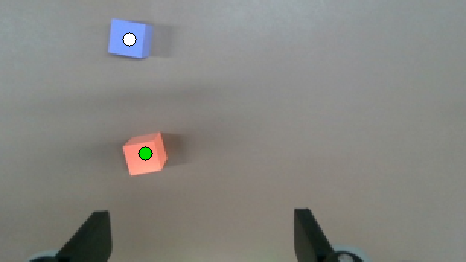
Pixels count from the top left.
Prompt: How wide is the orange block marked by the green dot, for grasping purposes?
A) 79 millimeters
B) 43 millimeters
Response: A) 79 millimeters

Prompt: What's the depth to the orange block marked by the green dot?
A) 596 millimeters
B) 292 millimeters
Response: A) 596 millimeters

